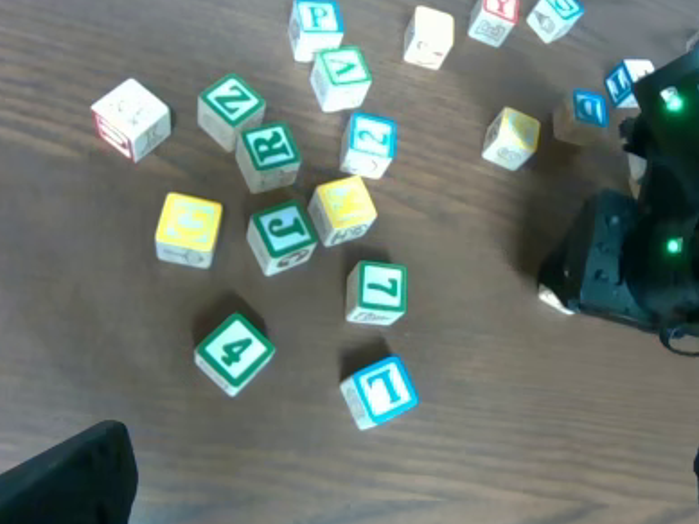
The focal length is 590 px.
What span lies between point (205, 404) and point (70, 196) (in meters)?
0.145

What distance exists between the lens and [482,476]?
354 mm

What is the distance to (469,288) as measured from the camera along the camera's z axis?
397 millimetres

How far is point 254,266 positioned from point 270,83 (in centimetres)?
13.7

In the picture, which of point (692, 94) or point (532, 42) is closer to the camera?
point (692, 94)

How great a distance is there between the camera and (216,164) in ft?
1.260

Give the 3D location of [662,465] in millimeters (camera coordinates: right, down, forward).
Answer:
(216, 142, 384)

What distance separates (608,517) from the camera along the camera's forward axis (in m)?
0.362

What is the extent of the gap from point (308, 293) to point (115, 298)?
0.108m

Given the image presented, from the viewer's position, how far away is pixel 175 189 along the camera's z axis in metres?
0.372

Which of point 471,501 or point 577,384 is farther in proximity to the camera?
point 577,384

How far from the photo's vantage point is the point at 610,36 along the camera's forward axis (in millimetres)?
522

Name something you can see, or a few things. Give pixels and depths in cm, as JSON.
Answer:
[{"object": "blue-faced cube", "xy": [369, 140], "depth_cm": 38.0}]

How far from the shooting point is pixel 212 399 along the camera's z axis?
1.099 feet

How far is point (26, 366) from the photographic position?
0.320m

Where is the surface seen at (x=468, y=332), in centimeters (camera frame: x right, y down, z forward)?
(7.9, 4.7, 38.4)

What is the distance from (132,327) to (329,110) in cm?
19.5

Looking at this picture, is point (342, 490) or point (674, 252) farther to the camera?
point (342, 490)
